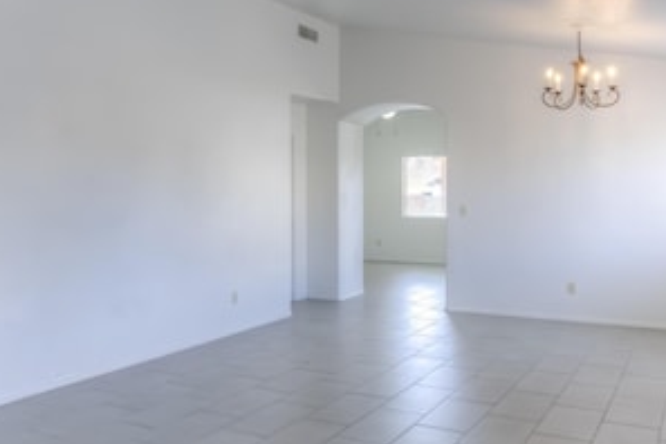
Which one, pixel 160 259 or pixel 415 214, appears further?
pixel 415 214

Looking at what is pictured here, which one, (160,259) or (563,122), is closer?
(160,259)

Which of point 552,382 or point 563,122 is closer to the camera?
point 552,382

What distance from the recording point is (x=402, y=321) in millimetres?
7783

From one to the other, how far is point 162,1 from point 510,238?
4396 mm

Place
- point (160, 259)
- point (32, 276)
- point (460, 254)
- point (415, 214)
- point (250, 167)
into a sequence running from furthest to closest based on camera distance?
point (415, 214) > point (460, 254) > point (250, 167) > point (160, 259) > point (32, 276)

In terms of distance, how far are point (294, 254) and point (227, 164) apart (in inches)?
107

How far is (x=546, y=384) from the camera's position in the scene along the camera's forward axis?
544 centimetres

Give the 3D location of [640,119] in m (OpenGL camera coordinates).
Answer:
(2.97, 1.00, -7.52)

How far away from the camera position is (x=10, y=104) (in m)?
4.55

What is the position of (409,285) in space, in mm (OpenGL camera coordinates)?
(1035, -879, -10509)

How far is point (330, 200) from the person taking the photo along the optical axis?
29.6 feet

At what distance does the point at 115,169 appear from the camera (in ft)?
17.8

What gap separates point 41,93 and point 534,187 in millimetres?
5156

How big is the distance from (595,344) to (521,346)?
687mm

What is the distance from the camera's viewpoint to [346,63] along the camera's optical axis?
28.7 feet

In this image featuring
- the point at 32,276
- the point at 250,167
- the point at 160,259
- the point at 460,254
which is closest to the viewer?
the point at 32,276

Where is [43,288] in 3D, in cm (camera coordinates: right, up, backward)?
(-192, -44, -484)

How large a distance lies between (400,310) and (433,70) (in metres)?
2.69

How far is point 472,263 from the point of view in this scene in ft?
27.2

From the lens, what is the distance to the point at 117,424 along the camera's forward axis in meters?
4.28

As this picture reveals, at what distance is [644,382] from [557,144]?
301 cm

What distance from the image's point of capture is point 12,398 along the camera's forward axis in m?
4.62
